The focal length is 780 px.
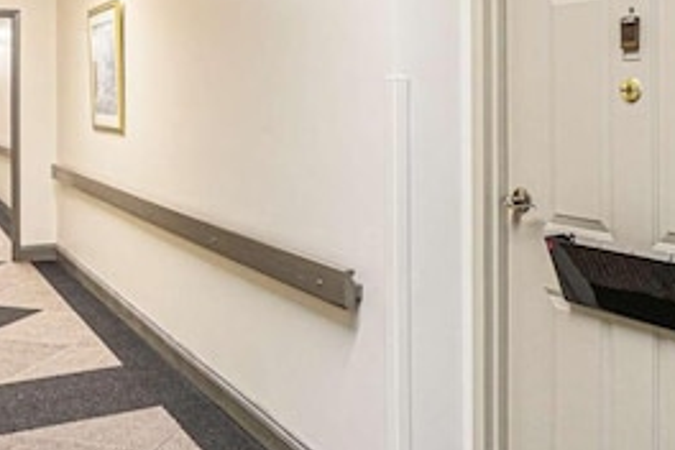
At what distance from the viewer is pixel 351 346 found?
9.14ft

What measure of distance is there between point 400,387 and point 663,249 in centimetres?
93

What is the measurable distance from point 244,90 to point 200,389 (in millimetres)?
1552

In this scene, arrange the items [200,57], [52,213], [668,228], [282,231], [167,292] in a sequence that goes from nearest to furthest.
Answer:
[668,228]
[282,231]
[200,57]
[167,292]
[52,213]

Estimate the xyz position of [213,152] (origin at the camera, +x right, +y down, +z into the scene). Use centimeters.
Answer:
(-60, -36, 373)

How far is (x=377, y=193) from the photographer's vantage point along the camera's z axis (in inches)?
100

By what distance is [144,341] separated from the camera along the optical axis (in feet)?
15.7

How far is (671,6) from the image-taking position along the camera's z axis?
6.41 ft

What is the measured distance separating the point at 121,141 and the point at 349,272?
2.95 meters

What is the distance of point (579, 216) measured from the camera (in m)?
2.30

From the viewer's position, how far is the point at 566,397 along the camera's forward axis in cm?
243

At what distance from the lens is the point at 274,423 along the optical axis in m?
3.32

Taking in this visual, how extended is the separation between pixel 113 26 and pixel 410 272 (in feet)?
11.2

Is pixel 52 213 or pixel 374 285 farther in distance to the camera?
pixel 52 213

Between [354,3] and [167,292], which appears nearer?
[354,3]

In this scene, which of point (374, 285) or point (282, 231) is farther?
point (282, 231)

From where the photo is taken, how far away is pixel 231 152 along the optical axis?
3.55 m

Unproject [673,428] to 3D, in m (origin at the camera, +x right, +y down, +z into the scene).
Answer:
(0.88, 0.52, 2.13)

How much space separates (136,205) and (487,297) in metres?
2.72

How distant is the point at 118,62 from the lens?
5.02m

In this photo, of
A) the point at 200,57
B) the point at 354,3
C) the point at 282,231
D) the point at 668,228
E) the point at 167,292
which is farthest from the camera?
the point at 167,292

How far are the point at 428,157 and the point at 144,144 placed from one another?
263cm

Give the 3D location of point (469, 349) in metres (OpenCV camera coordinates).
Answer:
(0.44, 0.40, 2.67)
